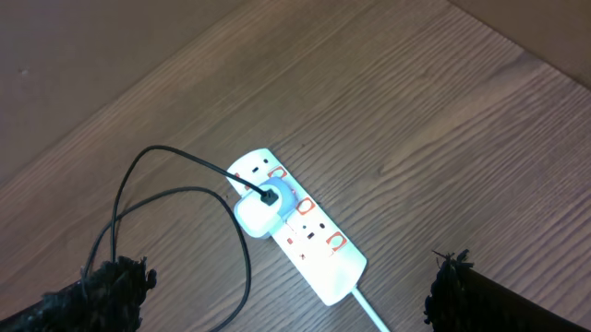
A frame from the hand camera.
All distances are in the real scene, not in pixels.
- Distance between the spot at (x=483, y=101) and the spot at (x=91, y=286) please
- 439 mm
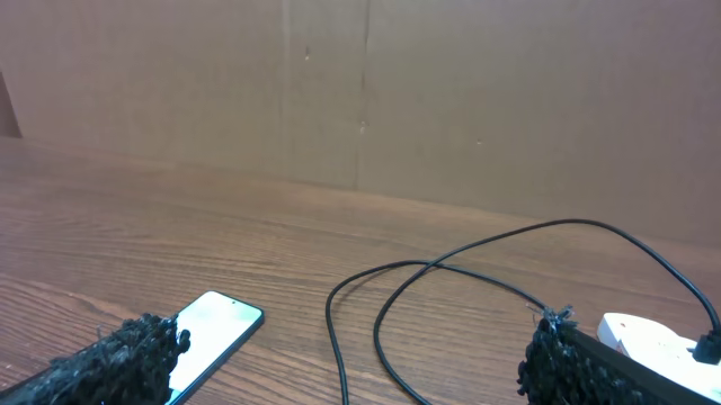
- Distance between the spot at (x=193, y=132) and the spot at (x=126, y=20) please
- 228 mm
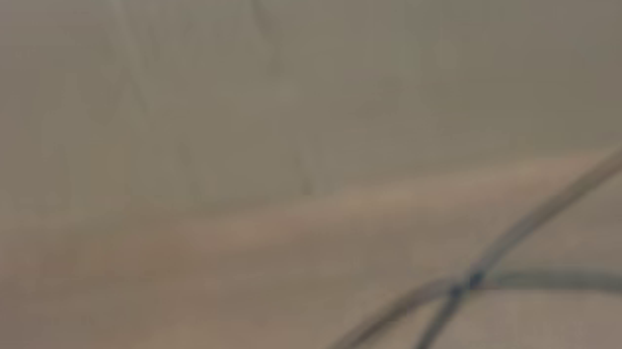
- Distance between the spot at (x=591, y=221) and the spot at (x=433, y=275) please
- 126 mm
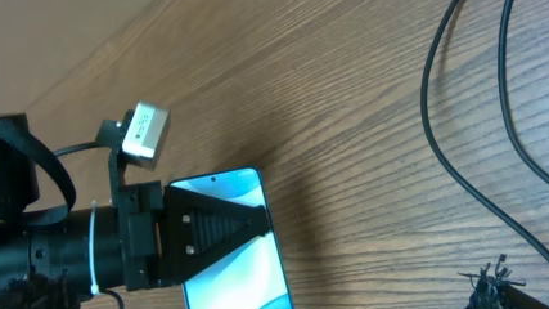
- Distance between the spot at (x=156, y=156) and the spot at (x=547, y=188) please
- 269 mm
